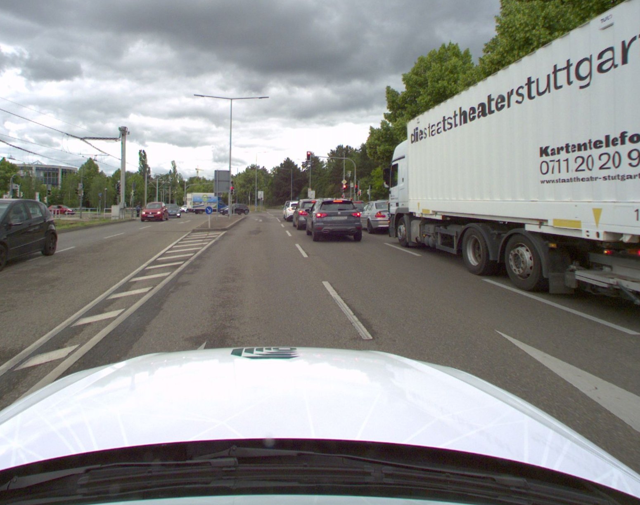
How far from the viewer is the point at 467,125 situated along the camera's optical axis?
8337 mm

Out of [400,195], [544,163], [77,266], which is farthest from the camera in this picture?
[400,195]

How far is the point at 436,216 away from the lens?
10242mm

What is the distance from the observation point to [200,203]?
6021cm

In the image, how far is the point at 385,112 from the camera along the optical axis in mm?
31660

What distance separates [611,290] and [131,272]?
26.3 ft

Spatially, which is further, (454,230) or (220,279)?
(454,230)

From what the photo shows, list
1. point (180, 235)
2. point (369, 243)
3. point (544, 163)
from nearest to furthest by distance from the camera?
point (544, 163) → point (369, 243) → point (180, 235)

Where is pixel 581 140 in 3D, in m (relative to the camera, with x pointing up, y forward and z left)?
(1.45, 5.55, -3.27)

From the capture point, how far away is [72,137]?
29.1 meters

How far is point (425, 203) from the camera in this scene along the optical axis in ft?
35.1

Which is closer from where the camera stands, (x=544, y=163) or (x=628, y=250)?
(x=628, y=250)

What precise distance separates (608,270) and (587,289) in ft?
1.60

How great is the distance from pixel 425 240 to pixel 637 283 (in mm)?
6145

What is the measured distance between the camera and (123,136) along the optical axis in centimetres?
3146

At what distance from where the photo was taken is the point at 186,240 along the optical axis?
48.2 feet

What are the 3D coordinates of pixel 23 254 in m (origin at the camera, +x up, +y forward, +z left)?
(-0.11, 8.93, 7.30)

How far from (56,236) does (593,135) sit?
1206 centimetres

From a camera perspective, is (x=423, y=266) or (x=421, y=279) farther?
(x=423, y=266)

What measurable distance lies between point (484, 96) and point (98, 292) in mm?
7681

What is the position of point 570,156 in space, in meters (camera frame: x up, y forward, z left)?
(1.30, 5.76, -3.24)

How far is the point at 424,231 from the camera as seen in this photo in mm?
11447

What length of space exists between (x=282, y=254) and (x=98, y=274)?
4.71m
